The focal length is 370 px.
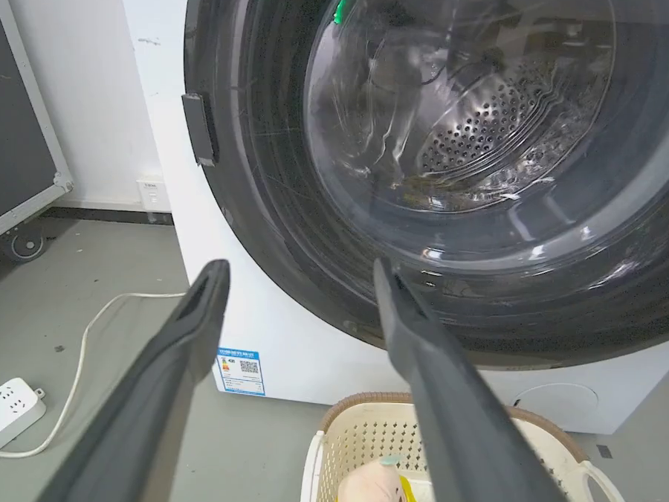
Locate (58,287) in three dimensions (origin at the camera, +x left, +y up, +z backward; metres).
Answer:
(0.692, -0.092, -0.851)

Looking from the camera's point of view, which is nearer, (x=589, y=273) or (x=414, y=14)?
(x=414, y=14)

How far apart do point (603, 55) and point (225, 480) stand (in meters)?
0.651

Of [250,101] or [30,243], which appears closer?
[250,101]

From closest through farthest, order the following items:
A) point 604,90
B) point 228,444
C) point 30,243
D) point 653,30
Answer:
point 653,30
point 604,90
point 228,444
point 30,243

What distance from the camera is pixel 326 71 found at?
1.036 feet

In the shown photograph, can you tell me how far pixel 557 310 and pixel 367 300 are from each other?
18.5 centimetres

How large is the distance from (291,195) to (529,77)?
9.39 inches

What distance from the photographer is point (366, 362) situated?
49.9cm

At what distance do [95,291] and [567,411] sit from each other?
38.31 inches

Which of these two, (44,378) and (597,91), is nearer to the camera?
(597,91)

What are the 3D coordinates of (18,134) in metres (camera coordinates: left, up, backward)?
(0.769, 0.282, -0.807)

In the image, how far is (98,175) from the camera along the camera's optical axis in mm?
1016

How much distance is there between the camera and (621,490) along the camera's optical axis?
0.508 meters

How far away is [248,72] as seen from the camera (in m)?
0.290

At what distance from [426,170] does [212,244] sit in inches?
9.79

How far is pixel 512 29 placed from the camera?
302 millimetres

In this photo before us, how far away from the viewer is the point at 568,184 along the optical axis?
36.8 cm

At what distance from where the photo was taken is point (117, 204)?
41.98 inches

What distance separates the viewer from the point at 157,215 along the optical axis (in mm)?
1072

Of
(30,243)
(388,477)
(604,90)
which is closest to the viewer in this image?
(604,90)

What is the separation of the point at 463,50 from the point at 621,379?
450 mm

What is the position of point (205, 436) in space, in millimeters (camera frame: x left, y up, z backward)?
(203, -290, -552)
